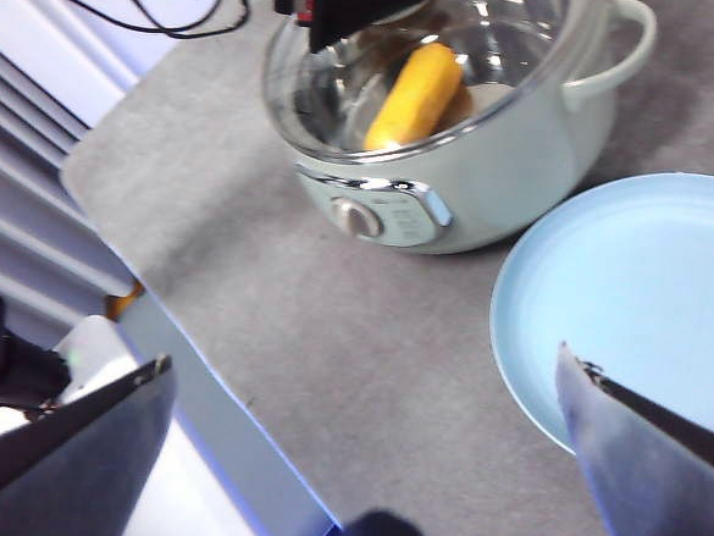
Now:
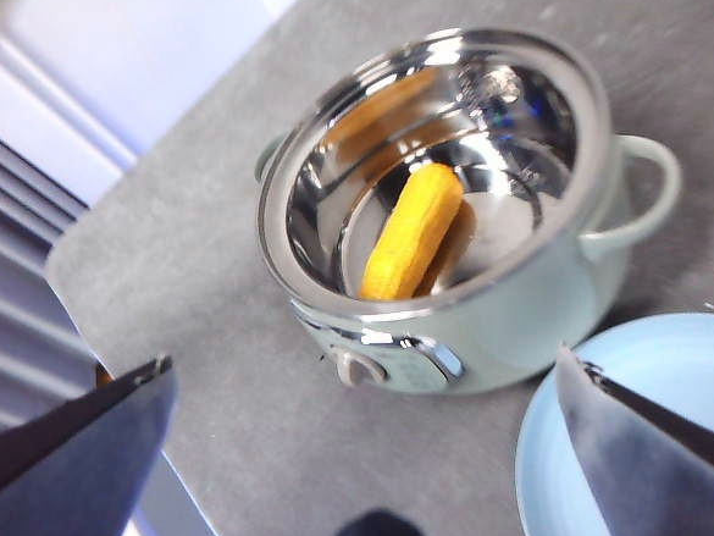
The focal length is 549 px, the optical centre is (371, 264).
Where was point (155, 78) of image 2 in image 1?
[164, 5]
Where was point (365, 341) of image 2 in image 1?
[363, 187]
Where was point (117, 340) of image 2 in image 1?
[132, 231]
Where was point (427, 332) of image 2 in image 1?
[419, 176]
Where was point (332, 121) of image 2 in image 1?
hidden
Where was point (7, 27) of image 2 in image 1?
out of view
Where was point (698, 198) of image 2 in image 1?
[680, 80]
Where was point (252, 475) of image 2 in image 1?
[257, 336]
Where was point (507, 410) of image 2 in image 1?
[488, 270]
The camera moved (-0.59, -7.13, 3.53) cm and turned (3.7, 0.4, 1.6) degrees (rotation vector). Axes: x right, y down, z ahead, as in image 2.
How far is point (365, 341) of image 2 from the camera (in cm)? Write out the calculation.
Match in image 1: (363, 187)
Lens distortion: small
Without the rotation = (363, 187) rotated by (-3.7, -0.4, -1.6) degrees = (358, 223)
Parallax in y = 223 − 341 = -118 px
Pixels from centre = 223 − 264 = -41 px
Depth = (focal length × move down − pixels from centre × move ahead) / parallax = (549 × (-7.13) − (-41) × 3.53) / (-118) = (-3914.37 − (-144.73)) / (-118) = -3769.64 / (-118) = 31.9 cm
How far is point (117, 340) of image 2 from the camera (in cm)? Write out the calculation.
Match in image 1: (132, 231)
Lens distortion: small
Without the rotation = (132, 231) rotated by (-3.7, -0.4, -1.6) degrees = (127, 273)
Parallax in y = 273 − 340 = -67 px
Pixels from centre = 273 − 264 = 9 px
Depth = (focal length × move down − pixels from centre × move ahead) / parallax = (549 × (-7.13) − 9 × 3.53) / (-67) = (-3914.37 − 31.77) / (-67) = -3946.14 / (-67) = 58.9 cm
